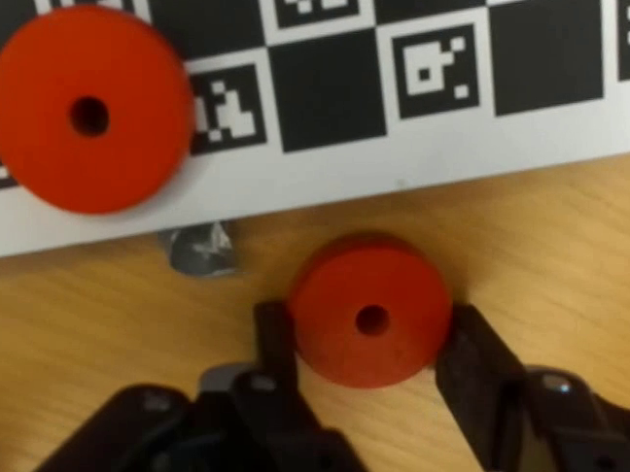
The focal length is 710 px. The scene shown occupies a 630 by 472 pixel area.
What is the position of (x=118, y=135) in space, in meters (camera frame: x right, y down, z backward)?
(-0.035, -0.018, -0.123)

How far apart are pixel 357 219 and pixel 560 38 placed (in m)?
0.055

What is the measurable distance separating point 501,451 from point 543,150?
0.057 m

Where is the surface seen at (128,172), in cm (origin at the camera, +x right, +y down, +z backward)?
(-3.3, -1.1, -12.5)

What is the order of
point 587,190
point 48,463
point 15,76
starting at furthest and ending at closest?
point 587,190 → point 15,76 → point 48,463

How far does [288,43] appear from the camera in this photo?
13.1 cm

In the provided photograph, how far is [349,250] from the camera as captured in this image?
0.156 m

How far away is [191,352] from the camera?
17.1 centimetres

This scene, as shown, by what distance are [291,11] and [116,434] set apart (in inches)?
3.12

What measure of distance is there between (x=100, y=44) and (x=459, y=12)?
64 mm

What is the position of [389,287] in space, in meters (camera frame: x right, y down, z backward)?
(0.016, 0.011, -0.157)

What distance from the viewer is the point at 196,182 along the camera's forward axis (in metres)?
0.136

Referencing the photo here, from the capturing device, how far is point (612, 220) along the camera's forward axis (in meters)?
0.170

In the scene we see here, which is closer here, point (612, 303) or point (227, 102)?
point (227, 102)

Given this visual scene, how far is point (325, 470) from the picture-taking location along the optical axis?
0.095 metres

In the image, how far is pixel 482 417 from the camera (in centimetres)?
14.4

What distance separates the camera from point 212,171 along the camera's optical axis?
0.136m

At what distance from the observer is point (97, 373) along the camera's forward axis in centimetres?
17.1

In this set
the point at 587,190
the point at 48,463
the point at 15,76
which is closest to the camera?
the point at 48,463

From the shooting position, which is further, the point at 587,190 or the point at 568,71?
the point at 587,190

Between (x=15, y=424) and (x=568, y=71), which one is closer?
(x=568, y=71)

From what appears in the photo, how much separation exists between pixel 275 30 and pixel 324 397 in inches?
3.64
